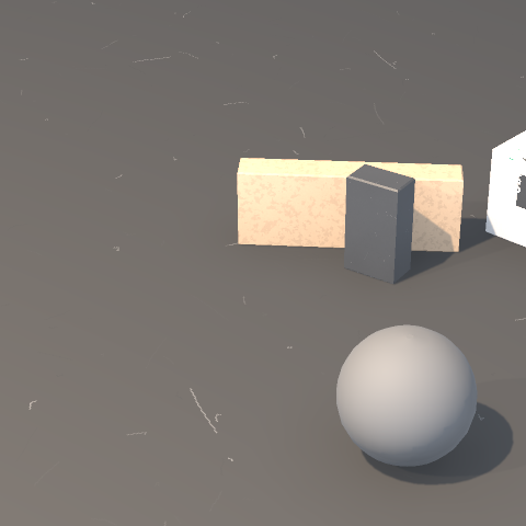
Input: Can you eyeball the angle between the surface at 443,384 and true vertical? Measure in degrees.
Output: 40
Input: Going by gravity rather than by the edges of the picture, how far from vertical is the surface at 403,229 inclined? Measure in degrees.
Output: 0
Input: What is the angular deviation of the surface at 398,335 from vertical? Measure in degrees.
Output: 80
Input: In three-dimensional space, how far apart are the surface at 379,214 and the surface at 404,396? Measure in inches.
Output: 6
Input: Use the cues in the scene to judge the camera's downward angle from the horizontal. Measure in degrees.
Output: 30
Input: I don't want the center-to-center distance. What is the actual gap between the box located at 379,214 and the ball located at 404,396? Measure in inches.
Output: 4
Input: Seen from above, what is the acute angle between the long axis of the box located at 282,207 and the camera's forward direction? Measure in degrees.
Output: 85
